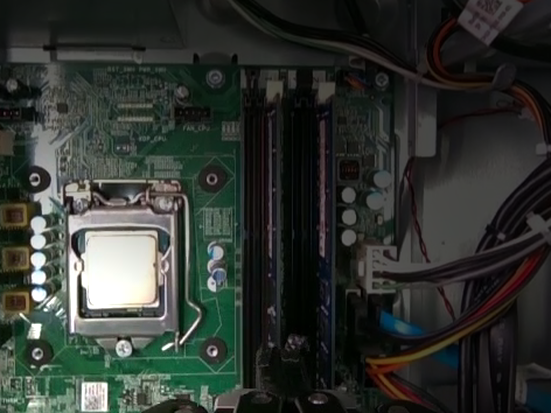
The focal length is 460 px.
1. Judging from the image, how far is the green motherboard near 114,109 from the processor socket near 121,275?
about 7.1 cm
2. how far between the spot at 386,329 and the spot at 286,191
about 6.8 cm
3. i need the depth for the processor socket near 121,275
about 19.3 cm
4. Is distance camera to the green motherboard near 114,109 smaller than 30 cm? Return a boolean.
true
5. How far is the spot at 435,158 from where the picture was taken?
about 22.6 cm
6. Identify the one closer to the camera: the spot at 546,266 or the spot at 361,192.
the spot at 361,192
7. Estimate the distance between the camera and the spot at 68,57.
about 19.6 cm
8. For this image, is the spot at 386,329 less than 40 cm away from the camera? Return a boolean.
true
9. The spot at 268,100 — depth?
about 18.1 cm
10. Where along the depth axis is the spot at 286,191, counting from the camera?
about 19.9 cm
